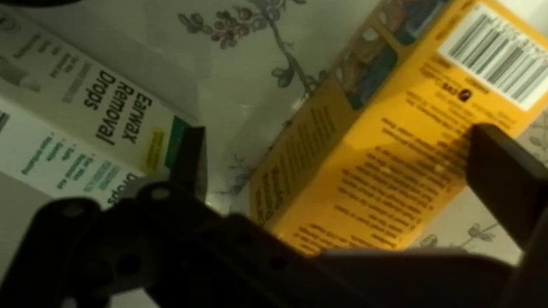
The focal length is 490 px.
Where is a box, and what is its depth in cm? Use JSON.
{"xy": [447, 66], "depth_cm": 15.0}
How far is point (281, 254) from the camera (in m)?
0.087
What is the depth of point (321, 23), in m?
0.184
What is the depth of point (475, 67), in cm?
15.1
